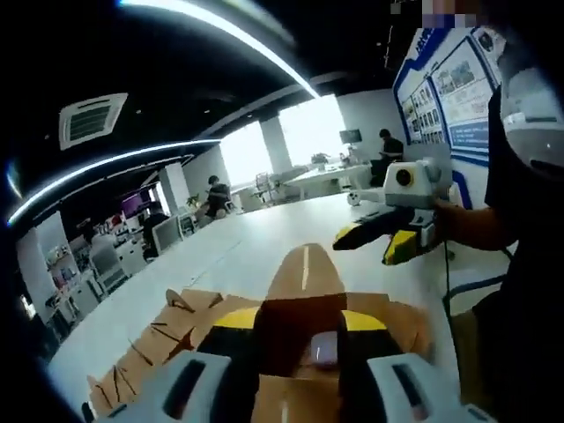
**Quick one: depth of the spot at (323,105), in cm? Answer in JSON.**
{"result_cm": 381.1}

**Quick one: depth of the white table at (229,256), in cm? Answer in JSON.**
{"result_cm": 58.2}

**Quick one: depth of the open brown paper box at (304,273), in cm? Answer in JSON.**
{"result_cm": 21.8}

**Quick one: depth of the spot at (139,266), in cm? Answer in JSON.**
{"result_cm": 192.1}

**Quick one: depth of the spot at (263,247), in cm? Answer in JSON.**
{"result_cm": 57.8}

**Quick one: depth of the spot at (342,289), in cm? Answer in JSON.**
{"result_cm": 18.9}

